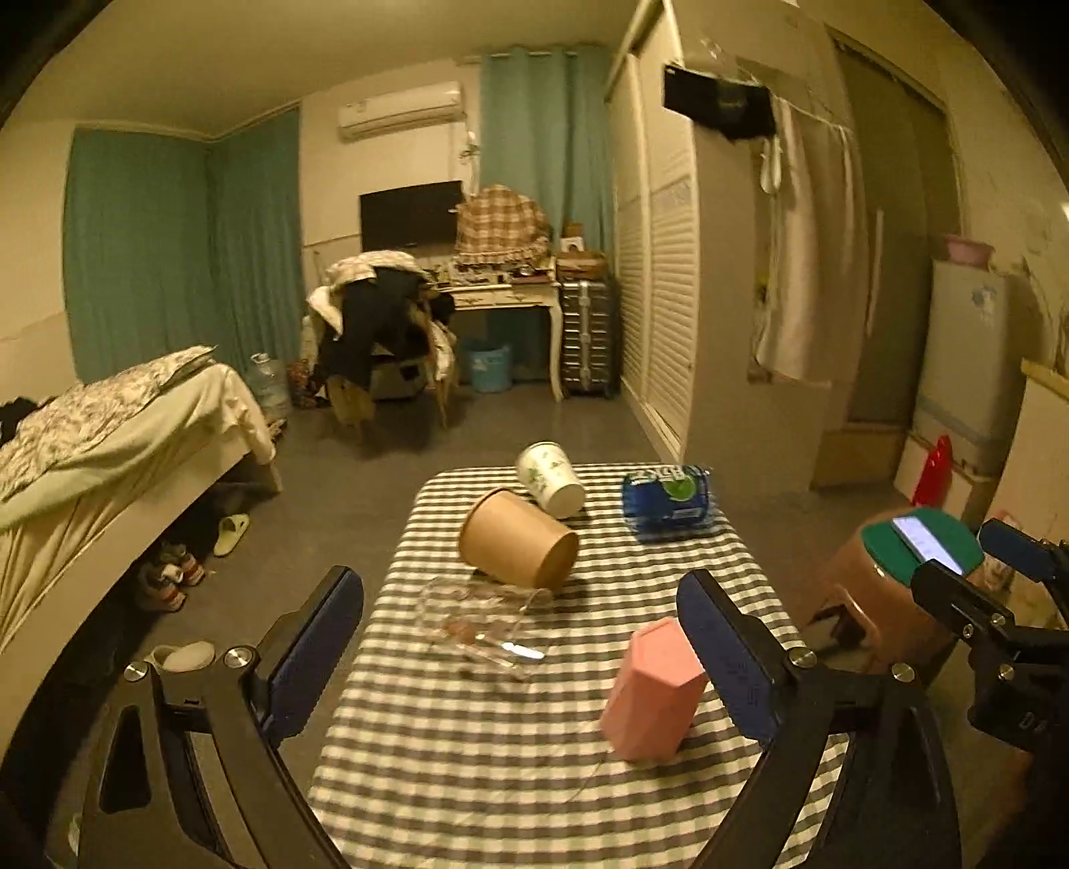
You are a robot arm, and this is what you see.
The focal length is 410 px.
Tell me whether the white paper cup seen at (x=543, y=468) needs to go down or up in the image to reach the pink hexagonal cup seen at (x=659, y=686).
Down.
Is the white paper cup seen at (x=543, y=468) too wide for the fingers, given they open to 10 centimeters? Answer yes or no.
No.
Compared to the pink hexagonal cup seen at (x=659, y=686), which way vertically is the brown paper cup seen at (x=518, y=544) in the image, down or up?
Up.
Toward the pink hexagonal cup seen at (x=659, y=686): does the white paper cup seen at (x=543, y=468) go closer to the camera or farther from the camera?
Closer.
The pink hexagonal cup seen at (x=659, y=686) is where the brown paper cup seen at (x=518, y=544) needs to go. Does it have to move closer to the camera or farther from the camera?
Closer.
